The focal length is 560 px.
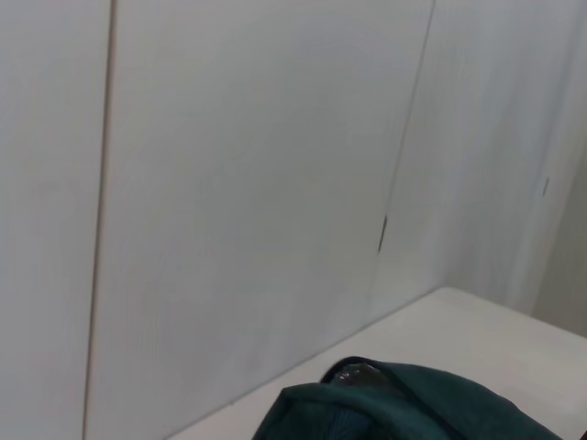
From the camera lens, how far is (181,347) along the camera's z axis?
41.6 cm

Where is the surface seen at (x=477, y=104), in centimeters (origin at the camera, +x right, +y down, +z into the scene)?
(25.2, -15.7, 74.7)

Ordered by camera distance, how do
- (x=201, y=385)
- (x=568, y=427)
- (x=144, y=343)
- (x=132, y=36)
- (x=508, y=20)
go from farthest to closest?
(x=508, y=20), (x=568, y=427), (x=201, y=385), (x=144, y=343), (x=132, y=36)

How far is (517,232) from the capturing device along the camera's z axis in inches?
45.69

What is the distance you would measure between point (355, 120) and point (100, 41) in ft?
0.913

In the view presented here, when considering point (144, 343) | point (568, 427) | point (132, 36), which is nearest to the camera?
point (132, 36)

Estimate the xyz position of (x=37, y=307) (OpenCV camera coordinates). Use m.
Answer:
(-0.135, 0.046, 0.304)

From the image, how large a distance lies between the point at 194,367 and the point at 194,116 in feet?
0.651

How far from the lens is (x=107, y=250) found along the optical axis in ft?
1.090

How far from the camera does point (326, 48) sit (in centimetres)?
44.6

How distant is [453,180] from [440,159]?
72 mm

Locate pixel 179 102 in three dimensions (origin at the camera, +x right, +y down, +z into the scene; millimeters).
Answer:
(-66, -74, 342)

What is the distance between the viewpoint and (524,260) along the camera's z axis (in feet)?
4.259

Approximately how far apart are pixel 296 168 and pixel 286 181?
15 millimetres

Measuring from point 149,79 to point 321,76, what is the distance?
17.4cm

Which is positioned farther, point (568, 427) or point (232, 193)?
point (568, 427)

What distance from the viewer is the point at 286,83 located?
16.51 inches

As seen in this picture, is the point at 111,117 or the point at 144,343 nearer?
the point at 111,117

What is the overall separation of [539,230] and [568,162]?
7.10 inches

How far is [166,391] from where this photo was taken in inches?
16.50

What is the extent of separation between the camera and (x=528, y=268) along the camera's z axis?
1.383 m

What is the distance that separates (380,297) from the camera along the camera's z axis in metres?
0.692

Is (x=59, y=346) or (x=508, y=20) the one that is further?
(x=508, y=20)
